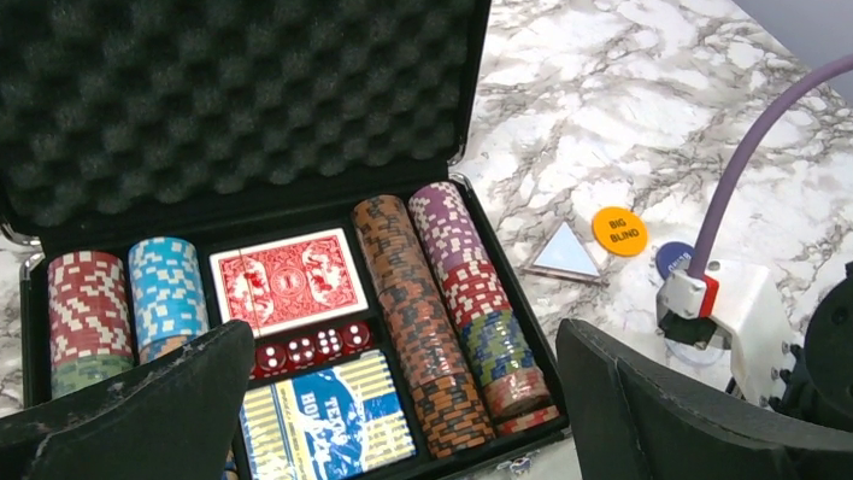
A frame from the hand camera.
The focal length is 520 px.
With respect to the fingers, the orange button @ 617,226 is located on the right.
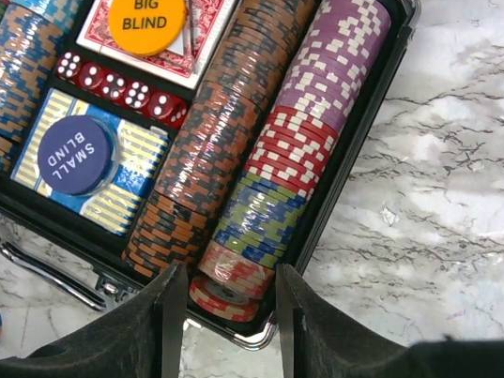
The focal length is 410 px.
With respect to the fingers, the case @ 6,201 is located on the left.
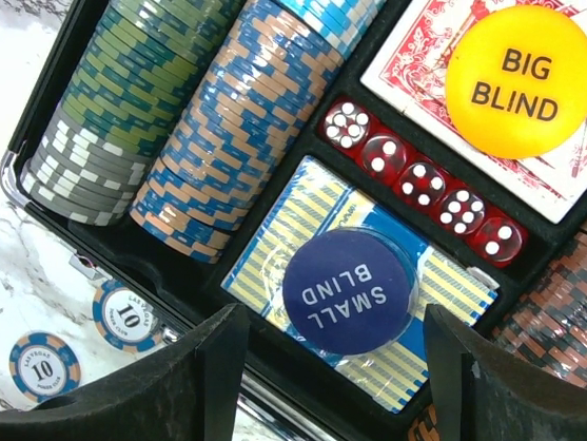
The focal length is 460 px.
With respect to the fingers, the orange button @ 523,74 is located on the right.
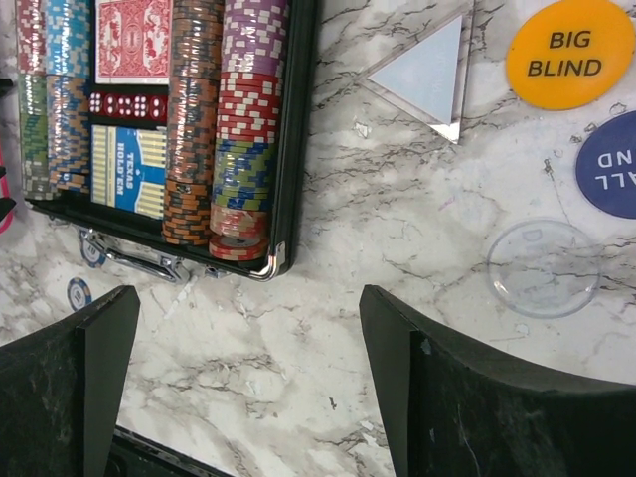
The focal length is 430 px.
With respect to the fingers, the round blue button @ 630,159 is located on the right.
